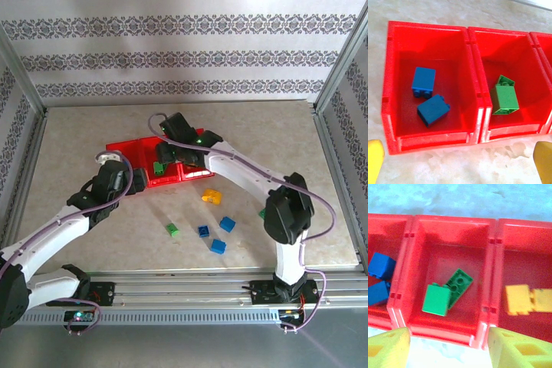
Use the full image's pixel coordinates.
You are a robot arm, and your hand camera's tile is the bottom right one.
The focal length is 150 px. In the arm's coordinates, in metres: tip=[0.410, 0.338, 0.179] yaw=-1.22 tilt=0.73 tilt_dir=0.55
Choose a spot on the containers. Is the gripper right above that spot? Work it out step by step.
Containers: pixel (452, 220)
Going straight down, the gripper lands at: (465, 324)
Gap right in the image: about -0.009 m
Gap up in the image: about 0.144 m
Image right, in the arm's axes = (cos(yaw), sin(yaw)) = (cos(-1.22), sin(-1.22)) = (0.344, -0.939)
Image up, in the arm's axes = (-sin(yaw), cos(yaw)) = (0.939, 0.344)
Move = gap right * image right + gap up * image up = -0.009 * (0.344, -0.939) + 0.144 * (0.939, 0.344) = (0.132, 0.058) m
Goal = tip + move = (0.410, 0.338) + (0.132, 0.058) = (0.542, 0.396) m
Length of the move = sqrt(0.132^2 + 0.058^2) = 0.144 m
Lined up (within 0.02 m)? 0.144 >= 0.02, so no
